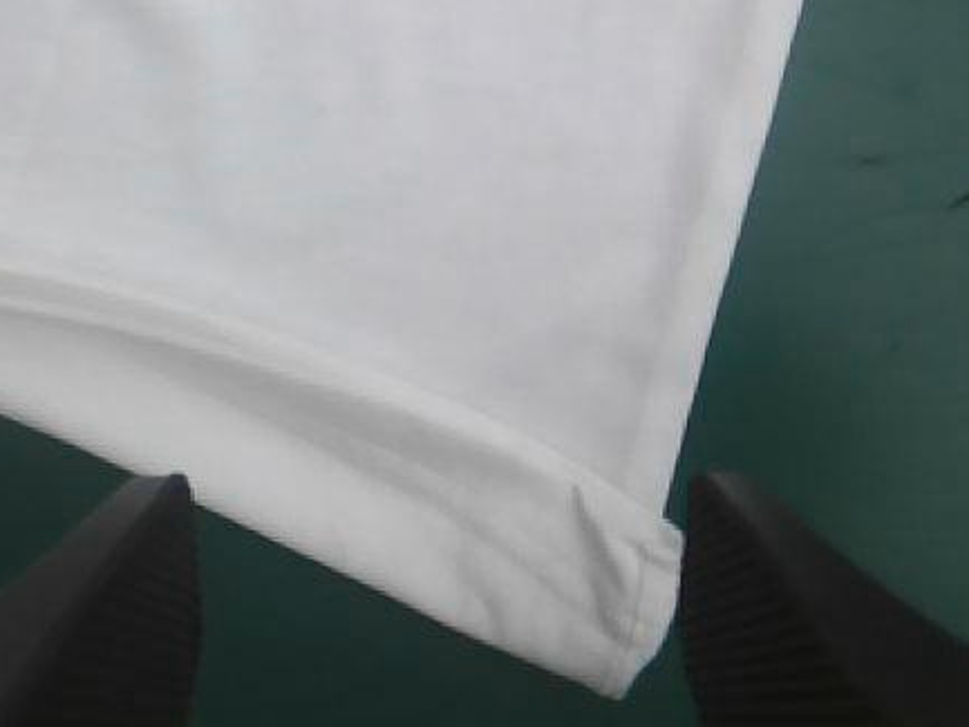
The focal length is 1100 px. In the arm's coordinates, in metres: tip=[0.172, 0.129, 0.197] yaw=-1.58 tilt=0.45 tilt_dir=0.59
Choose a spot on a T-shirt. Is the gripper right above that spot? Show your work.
T-shirt: pixel (612, 596)
Going straight down, the gripper lands at: (567, 416)
Error right in the image ≈ 0.009 m
Error up in the image ≈ -0.037 m
Image right, in the arm's axes = (cos(yaw), sin(yaw)) = (cos(-1.58), sin(-1.58)) = (-0.009, -1.000)
Image up, in the arm's axes = (-sin(yaw), cos(yaw)) = (1.000, -0.009)
Move = error right × image right + error up × image up = 0.009 × (-0.009, -1.000) + (-0.037) × (1.000, -0.009) = (-0.037, -0.009) m
Goal = tip + move = (0.172, 0.129) + (-0.037, -0.009) = (0.135, 0.120) m
Distance to move = √((-0.037)² + (-0.009)²) = 0.038 m
Lined up (within 0.02 m)? 0.038 ≥ 0.02, so no
